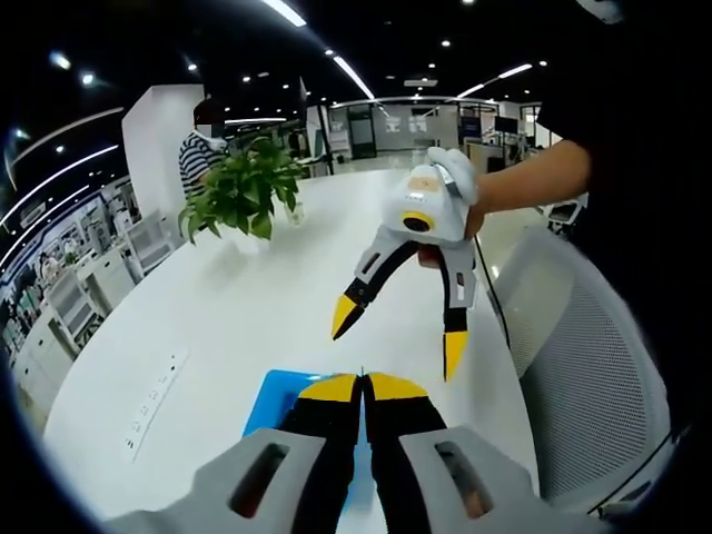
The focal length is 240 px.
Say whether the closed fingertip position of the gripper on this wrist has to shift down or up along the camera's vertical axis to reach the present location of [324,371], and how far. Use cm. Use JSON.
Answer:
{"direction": "down", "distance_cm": 9.3}

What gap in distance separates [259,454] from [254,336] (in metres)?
0.395

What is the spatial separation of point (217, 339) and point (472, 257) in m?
0.454

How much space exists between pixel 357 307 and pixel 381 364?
131 mm

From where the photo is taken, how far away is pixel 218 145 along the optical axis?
44.50 inches

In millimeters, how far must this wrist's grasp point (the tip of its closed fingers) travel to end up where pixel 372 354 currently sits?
234

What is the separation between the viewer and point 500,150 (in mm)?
4000

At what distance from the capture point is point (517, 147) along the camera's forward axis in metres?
3.928

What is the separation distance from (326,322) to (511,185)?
14.23 inches

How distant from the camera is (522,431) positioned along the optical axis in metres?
0.185

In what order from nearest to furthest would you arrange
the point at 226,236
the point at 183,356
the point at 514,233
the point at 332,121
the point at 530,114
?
the point at 183,356
the point at 226,236
the point at 514,233
the point at 530,114
the point at 332,121

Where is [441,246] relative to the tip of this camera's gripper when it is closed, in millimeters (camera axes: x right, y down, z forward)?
(73, -79, 101)

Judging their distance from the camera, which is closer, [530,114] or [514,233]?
[514,233]

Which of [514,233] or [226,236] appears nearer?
[226,236]

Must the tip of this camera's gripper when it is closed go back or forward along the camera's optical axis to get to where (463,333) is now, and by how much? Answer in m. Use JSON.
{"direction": "forward", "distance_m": 0.078}

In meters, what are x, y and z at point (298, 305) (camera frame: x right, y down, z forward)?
(-0.126, 0.075, 0.457)

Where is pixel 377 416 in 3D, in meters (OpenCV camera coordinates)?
(0.006, 0.051, 0.069)

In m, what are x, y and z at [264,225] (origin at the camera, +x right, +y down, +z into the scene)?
(-0.262, -0.115, 0.590)

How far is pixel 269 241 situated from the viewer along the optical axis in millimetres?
753

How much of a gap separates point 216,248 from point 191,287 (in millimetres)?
269

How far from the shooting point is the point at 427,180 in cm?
17.4

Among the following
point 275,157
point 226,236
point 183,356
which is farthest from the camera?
point 226,236

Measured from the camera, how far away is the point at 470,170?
0.529 ft

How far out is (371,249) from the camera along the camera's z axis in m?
0.248

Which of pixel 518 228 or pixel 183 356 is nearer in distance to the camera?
pixel 183 356

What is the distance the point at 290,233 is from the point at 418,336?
603mm

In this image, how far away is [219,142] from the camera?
113.7 cm
